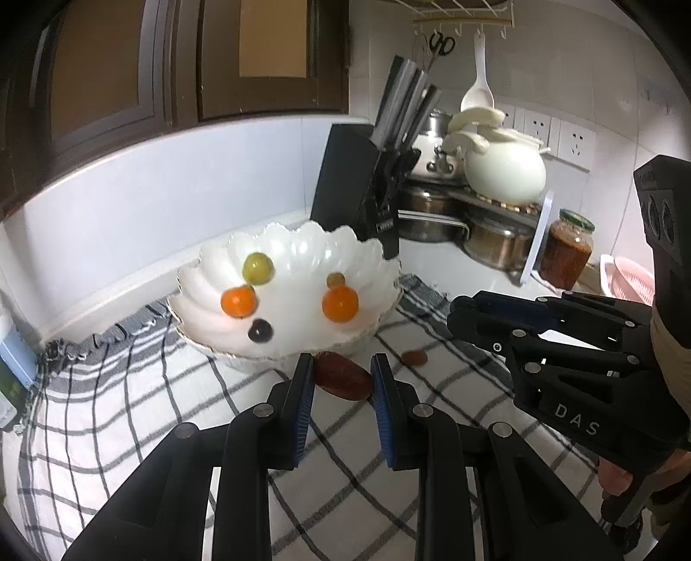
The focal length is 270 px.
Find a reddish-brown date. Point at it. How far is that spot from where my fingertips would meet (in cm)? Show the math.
Where the fingertips would meet: at (342, 362), depth ≈ 13.1 cm
Reddish-brown date: at (343, 376), depth ≈ 11.5 cm
Ahead = object depth − fingertip depth = 11.5 − 13.1 = -1.6 cm
Right of the fingertips ≈ 0.1 cm
Down from the fingertips ≈ 0.2 cm
Straight-line distance = √(ahead² + right² + down²) = √((-1.6)² + 0.1² + 0.2²) = 1.6 cm
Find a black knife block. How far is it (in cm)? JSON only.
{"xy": [359, 190], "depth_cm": 36.8}
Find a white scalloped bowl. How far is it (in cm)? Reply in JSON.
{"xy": [225, 268], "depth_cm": 37.1}
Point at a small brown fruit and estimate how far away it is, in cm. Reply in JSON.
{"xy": [415, 357], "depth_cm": 27.6}
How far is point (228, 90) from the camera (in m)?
0.341
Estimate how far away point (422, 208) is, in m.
0.481
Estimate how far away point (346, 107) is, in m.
0.531
